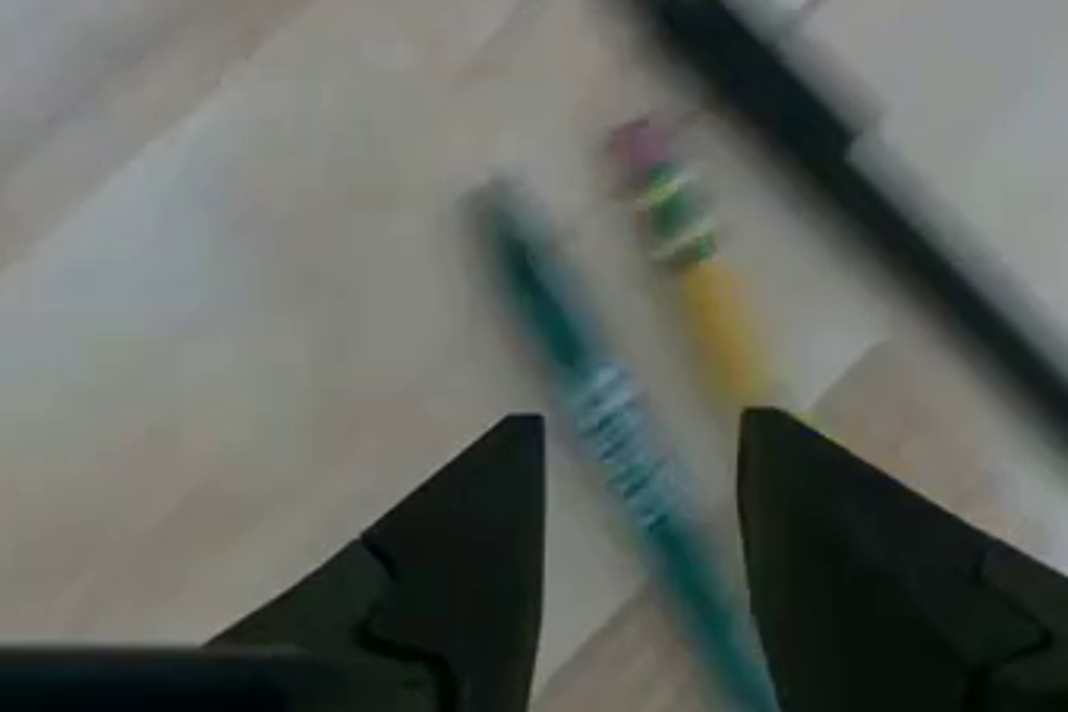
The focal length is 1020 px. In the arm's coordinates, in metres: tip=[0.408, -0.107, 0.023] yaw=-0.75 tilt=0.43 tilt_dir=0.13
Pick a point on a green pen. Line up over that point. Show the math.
Green pen: at (612, 448)
Where the gripper would land: (579, 425)
Offset right in the picture: about 0.005 m
Offset up in the picture: about -0.004 m
Picture right, in the arm's axes = (cos(yaw), sin(yaw)) = (cos(-0.75), sin(-0.75)) = (0.732, -0.682)
Picture up, in the arm's axes = (-sin(yaw), cos(yaw)) = (0.682, 0.732)
Move = offset right * picture right + offset up * picture up = 0.005 * (0.732, -0.682) + (-0.004) * (0.682, 0.732) = (0.001, -0.006) m
New position = tip + move = (0.408, -0.107) + (0.001, -0.006) = (0.409, -0.113) m
Distance to move = sqrt(0.001^2 + (-0.006)^2) = 0.006 m
Already lined up (within 0.02 m)? 0.006 < 0.02, so yes
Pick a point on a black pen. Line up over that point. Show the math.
Black pen: at (965, 288)
Where the gripper would land: (579, 425)
Offset right in the picture: about 0.057 m
Offset up in the picture: about 0.017 m
Picture right, in the arm's axes = (cos(yaw), sin(yaw)) = (cos(-0.75), sin(-0.75)) = (0.732, -0.682)
Picture up, in the arm's axes = (-sin(yaw), cos(yaw)) = (0.682, 0.732)
Move = offset right * picture right + offset up * picture up = 0.057 * (0.732, -0.682) + 0.017 * (0.682, 0.732) = (0.053, -0.026) m
New position = tip + move = (0.408, -0.107) + (0.053, -0.026) = (0.461, -0.133) m
Distance to move = sqrt(0.053^2 + (-0.026)^2) = 0.059 m
Already lined up (within 0.02 m)? 0.059 >= 0.02, so no
